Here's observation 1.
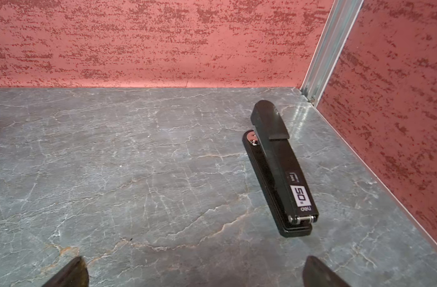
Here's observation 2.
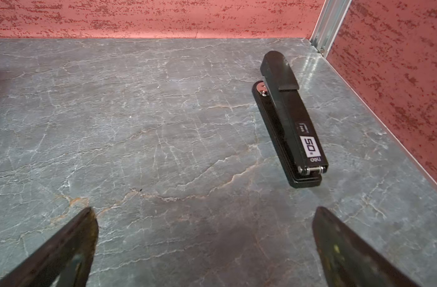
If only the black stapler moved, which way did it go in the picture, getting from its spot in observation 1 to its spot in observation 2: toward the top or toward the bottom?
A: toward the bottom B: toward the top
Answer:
B: toward the top
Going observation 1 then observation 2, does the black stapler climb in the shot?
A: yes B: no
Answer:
A: yes
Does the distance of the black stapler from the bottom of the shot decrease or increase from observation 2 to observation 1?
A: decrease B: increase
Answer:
A: decrease
